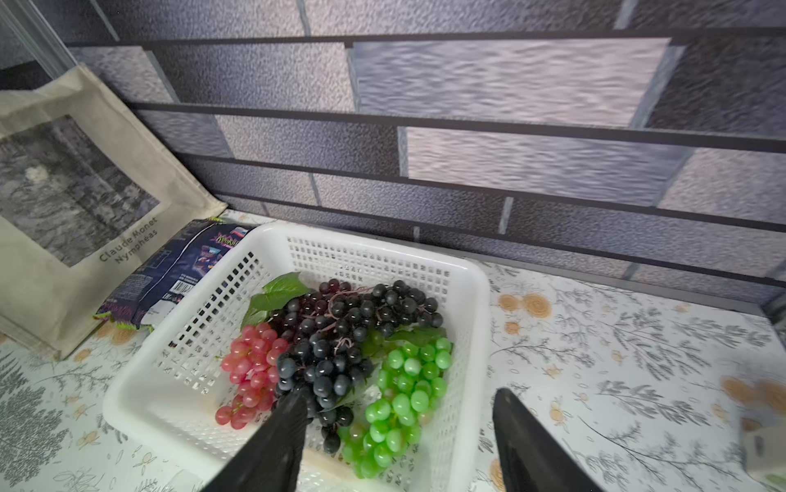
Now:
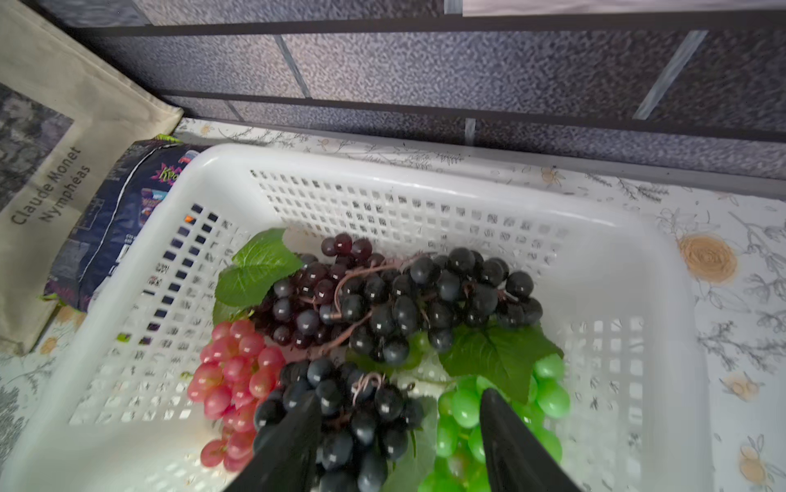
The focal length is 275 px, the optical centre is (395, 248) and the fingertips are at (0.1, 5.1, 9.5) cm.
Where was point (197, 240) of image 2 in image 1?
[240, 278]
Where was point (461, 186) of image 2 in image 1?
[402, 249]
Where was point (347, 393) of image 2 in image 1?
[331, 348]
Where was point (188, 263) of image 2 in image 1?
[232, 291]
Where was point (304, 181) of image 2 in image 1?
[319, 244]
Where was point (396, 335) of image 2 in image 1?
[361, 324]
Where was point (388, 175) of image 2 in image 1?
[366, 243]
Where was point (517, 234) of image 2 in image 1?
[428, 275]
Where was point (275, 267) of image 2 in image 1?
[292, 291]
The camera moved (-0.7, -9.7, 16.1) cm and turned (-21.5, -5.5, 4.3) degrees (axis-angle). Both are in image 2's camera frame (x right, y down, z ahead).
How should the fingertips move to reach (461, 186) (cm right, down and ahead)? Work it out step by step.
Match in image 1: (402, 249)
Lens distortion: small, but non-square pixels can throw off triangulation
Depth ≈ 18.0 cm
Right of the camera ≈ 4.3 cm
Down from the camera ≈ -3.7 cm
Offset = (right, down, depth) - fingertips = (4.3, -3.7, 18.0) - (0.1, 5.1, 9.5) = (4.2, -8.8, 8.5) cm
Between the fingers? no
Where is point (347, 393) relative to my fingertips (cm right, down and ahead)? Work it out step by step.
Match in image 1: (331, 348)
Lens distortion: small
With the camera's turn undone = (331, 348) rotated by (21.5, 5.5, -4.3) degrees = (365, 243)
Parallax in y = 243 - 393 = -150 px
Pixels from centre = 243 - 248 = -5 px
Depth = (focal length * move down - pixels from centre * move ahead) / parallax = (275 * (-9.7) - (-5) * 16.1) / (-150) = (-2667.5 - (-80.5)) / (-150) = -2587 / (-150) = 17.2 cm
Right of the camera ≈ -3.1 cm
Down from the camera ≈ 8.5 cm
Offset = (right, down, depth) - fingertips = (-3.1, 8.5, 17.2) - (0.1, 5.1, 9.5) = (-3.2, 3.4, 7.7) cm
Between the fingers? no
